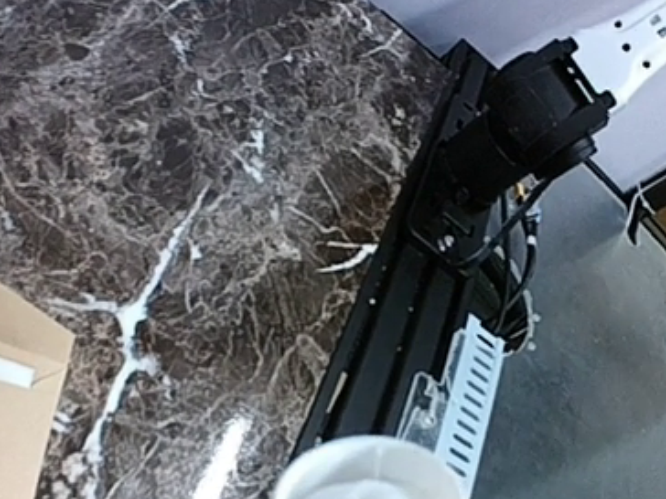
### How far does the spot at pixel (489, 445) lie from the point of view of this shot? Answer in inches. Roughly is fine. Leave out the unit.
16

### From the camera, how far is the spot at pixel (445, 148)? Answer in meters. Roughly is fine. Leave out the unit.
0.50

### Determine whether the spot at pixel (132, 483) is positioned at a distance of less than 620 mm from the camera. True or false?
True

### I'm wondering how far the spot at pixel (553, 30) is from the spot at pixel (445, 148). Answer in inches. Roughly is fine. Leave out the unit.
10

